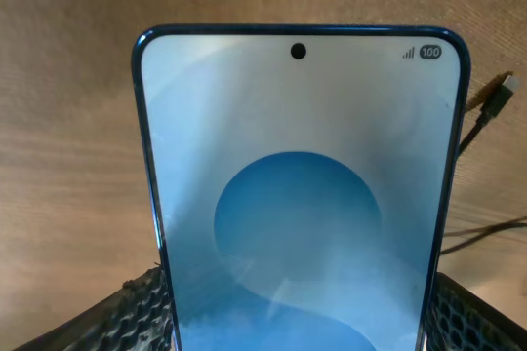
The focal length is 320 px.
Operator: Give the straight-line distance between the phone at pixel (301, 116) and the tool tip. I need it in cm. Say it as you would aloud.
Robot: Five centimetres.
